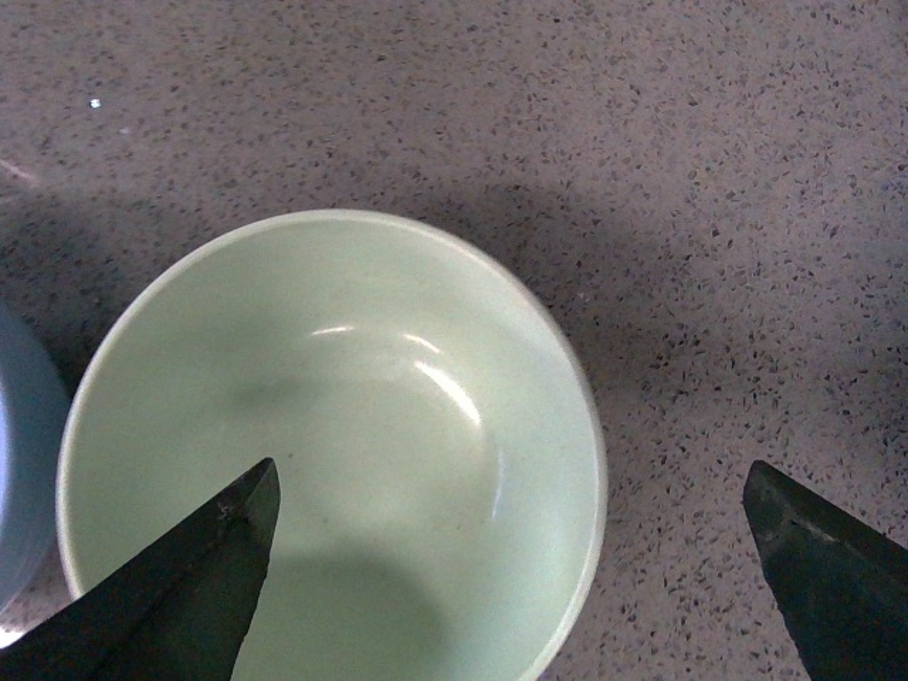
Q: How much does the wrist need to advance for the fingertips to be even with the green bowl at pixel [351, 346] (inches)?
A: roughly 3.0 inches
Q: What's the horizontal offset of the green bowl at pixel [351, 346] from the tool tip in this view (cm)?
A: left: 4.0 centimetres
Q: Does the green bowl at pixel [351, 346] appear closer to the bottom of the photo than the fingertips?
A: no
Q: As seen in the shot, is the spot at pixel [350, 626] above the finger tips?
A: no
